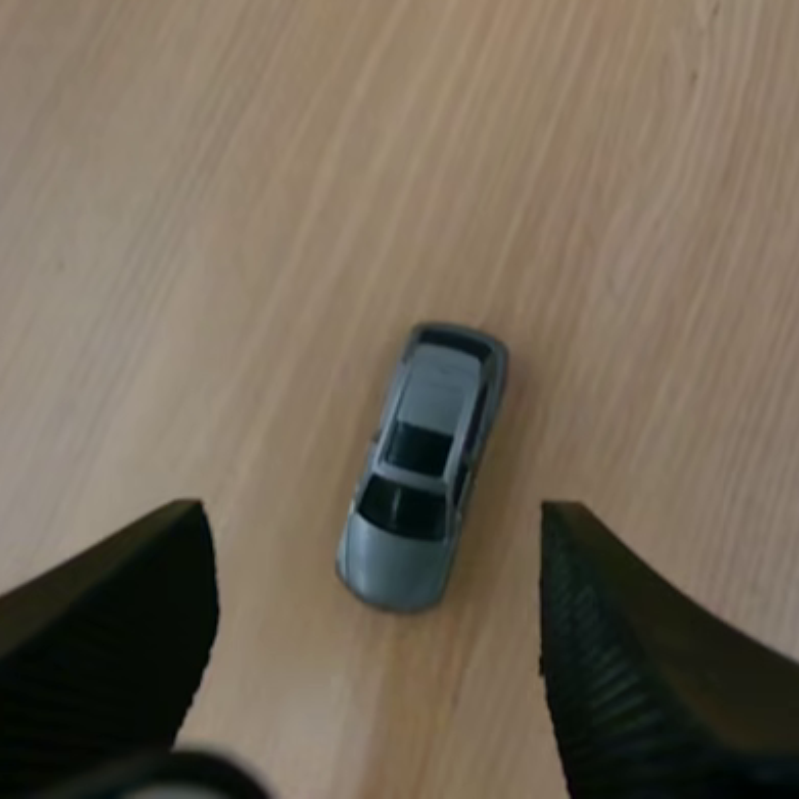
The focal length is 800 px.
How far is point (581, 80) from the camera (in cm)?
22.1
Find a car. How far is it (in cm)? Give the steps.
Pixel: (421, 464)
Edges: (379, 608), (464, 328)
Size in the image = √((464 - 379)² + (608 - 328)²) = 293 px
Physical size ≈ 6.7 cm
Distance = focal length · physical size / size in the image = 800 · 6.7 / 293 = 18.3 cm
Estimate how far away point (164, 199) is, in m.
0.215
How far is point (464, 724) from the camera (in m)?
0.184
